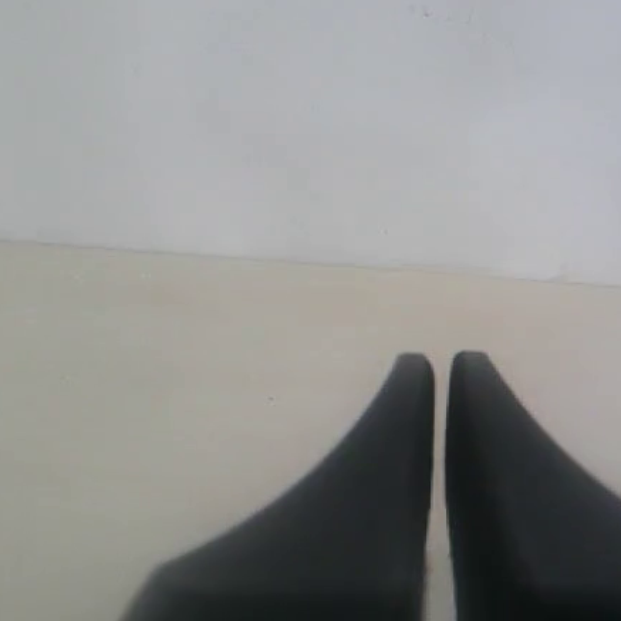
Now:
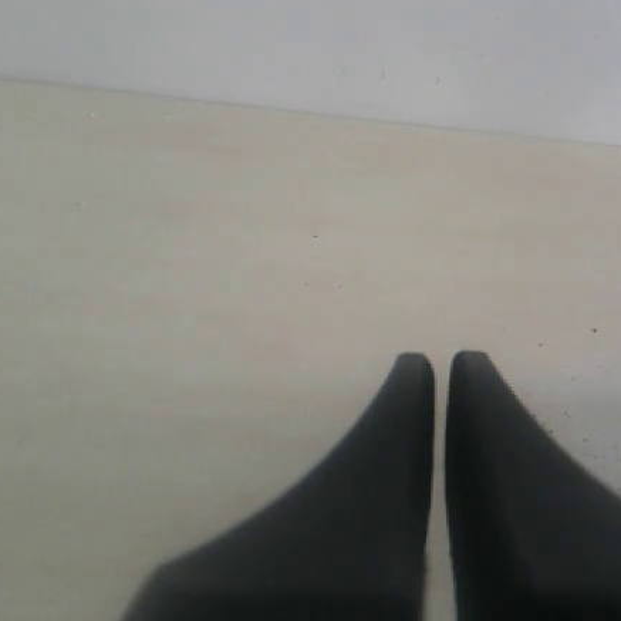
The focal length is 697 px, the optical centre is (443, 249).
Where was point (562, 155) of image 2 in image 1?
[497, 296]
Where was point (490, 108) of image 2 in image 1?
[435, 254]
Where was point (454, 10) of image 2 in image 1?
[400, 178]
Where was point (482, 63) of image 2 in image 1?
[426, 218]
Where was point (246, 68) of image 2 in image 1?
[217, 227]
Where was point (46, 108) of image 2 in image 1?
[35, 271]
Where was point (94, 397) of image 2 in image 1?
[84, 579]
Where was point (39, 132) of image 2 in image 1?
[30, 299]
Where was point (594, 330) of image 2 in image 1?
hidden
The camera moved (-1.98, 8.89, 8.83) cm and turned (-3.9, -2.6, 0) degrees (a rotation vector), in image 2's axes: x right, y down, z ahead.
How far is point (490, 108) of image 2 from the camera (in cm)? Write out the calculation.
Match in image 1: (435, 254)
Lens distortion: small
Corrected for the turn = (435, 254) rotated by (3.9, 2.6, 0) degrees = (467, 206)
Disparity in y = 206 - 108 = 98 px
Pixels from centre = 206 - 249 = -43 px
Depth = (focal length × move down - pixels from centre × move ahead) / disparity = (697 × 8.89 - (-43) × 8.83) / 98 = (6196.33 - (-379.69)) / 98 = 6576.02 / 98 = 67.1 cm
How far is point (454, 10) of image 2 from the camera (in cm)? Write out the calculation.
Match in image 1: (400, 178)
Lens distortion: small
Corrected for the turn = (400, 178) rotated by (3.9, 2.6, 0) degrees = (431, 130)
Disparity in y = 130 - 10 = 120 px
Pixels from centre = 130 - 249 = -119 px
Depth = (focal length × move down - pixels from centre × move ahead) / disparity = (697 × 8.89 - (-119) × 8.83) / 120 = (6196.33 - (-1050.77)) / 120 = 7247.1 / 120 = 60.4 cm
